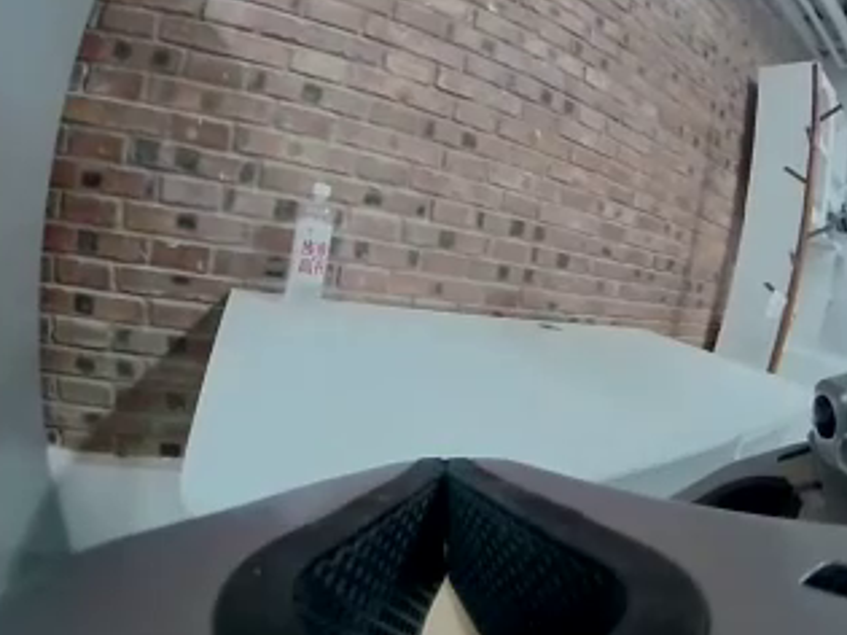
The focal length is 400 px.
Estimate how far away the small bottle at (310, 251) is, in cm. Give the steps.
Actual size ≈ 20.3 cm
Edges: (303, 299), (321, 184)
Size in the image = √((321 - 303)² + (299 - 184)²) = 116 px
Depth = focal length × actual size / size in the image = 400 × 20.3 / 116 = 70.0 cm
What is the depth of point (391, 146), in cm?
82.3
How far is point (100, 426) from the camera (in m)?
0.648
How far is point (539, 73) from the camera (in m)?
0.951
